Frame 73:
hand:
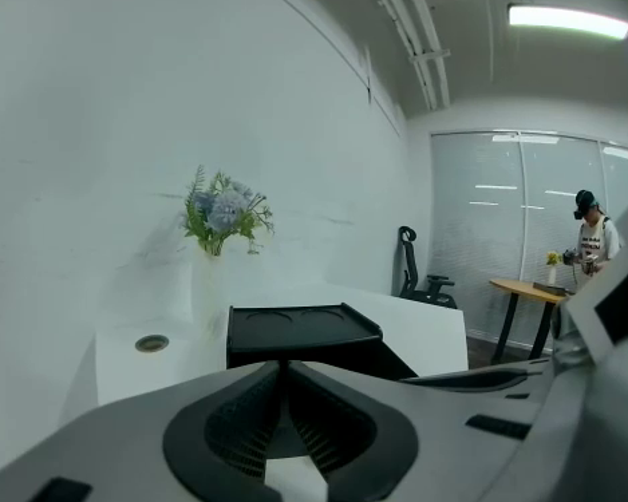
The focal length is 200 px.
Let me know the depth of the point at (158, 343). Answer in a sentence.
The point at (158, 343) sits about 283 mm away.

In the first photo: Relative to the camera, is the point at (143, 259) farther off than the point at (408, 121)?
no

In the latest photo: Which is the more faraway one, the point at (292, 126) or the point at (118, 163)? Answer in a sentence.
The point at (292, 126) is the more distant one.

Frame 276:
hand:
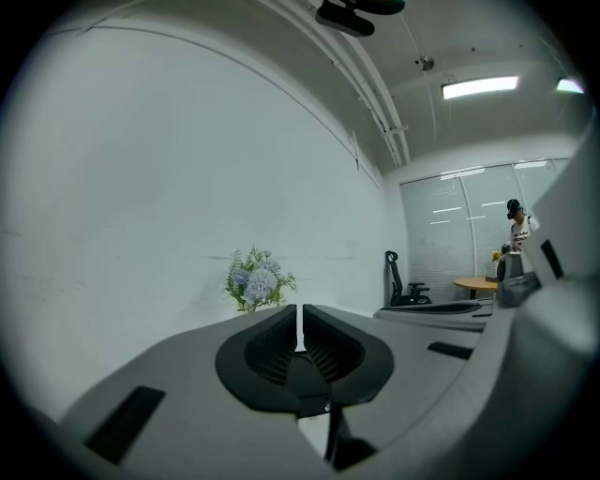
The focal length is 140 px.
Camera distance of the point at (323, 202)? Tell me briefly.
Maybe 809 mm.

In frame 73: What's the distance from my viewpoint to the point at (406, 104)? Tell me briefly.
About 2275 mm from the camera.

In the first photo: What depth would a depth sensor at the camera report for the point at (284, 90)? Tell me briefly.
Depth: 642 mm.

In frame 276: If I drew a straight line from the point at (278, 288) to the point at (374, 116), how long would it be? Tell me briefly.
Roughly 1999 mm.

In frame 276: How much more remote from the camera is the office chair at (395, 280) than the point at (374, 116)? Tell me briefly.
Looks like 460 mm.

